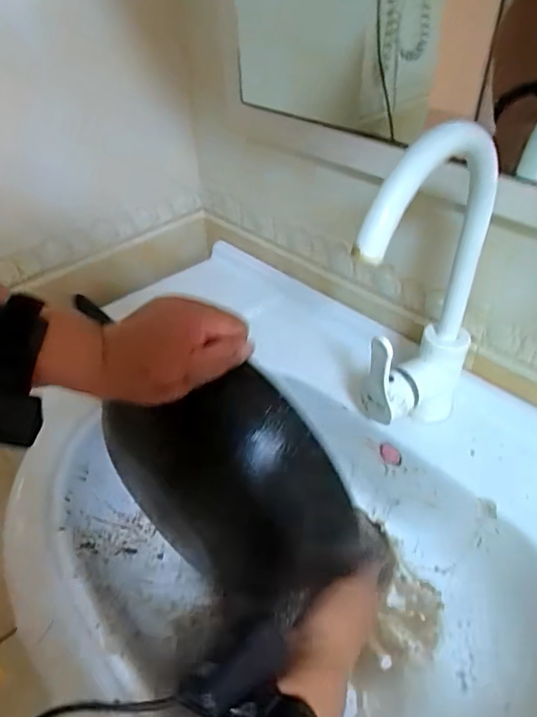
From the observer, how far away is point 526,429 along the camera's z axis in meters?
0.54

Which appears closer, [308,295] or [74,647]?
[74,647]

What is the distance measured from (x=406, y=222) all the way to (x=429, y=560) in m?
0.38

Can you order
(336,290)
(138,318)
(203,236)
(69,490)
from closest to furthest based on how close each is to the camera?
1. (138,318)
2. (69,490)
3. (336,290)
4. (203,236)

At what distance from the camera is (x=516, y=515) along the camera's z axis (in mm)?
485

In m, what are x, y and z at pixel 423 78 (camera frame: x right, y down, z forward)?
(0.357, -0.646, 1.155)

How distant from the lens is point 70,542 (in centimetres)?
47.7

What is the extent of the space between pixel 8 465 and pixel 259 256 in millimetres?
525

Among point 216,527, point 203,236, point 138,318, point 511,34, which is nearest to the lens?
point 138,318

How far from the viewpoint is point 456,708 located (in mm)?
447

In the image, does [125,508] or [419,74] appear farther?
[419,74]

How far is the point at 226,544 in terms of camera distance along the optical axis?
0.47 metres

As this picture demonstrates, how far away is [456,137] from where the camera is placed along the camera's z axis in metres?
0.32

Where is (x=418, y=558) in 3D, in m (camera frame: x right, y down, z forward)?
(0.172, 0.230, 0.574)

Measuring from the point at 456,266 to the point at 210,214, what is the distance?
0.46 m

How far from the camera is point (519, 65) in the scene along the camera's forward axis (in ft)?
3.72

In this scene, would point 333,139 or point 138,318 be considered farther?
point 333,139

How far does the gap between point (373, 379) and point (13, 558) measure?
1.228 feet

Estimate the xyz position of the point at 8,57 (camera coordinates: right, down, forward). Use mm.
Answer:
(-319, -369, 615)

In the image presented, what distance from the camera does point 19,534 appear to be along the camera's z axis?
1.584 ft

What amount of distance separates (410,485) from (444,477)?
51mm

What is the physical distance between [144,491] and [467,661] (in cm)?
35.3

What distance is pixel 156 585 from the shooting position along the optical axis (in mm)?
525
